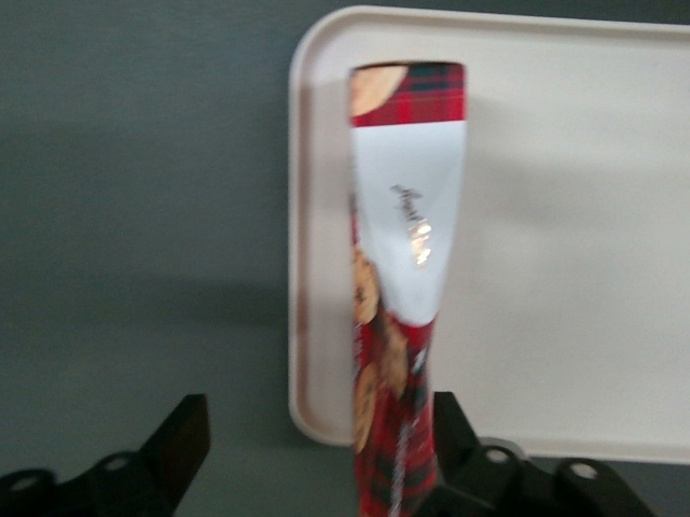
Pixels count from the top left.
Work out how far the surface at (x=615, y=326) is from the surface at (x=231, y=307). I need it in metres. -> The surface at (x=615, y=326) and the surface at (x=231, y=307) sit about 0.251 metres from each other.
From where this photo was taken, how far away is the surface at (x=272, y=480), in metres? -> The surface at (x=272, y=480) is at a depth of 0.322 metres.
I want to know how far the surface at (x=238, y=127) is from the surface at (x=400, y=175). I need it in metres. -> Measured point to point, the surface at (x=238, y=127) and the surface at (x=400, y=175) are 0.128 metres apart.
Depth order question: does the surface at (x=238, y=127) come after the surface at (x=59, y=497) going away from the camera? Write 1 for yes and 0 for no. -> 1
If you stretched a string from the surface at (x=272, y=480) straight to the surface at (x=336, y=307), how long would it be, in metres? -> The vector from the surface at (x=272, y=480) to the surface at (x=336, y=307) has a length of 0.158 metres.
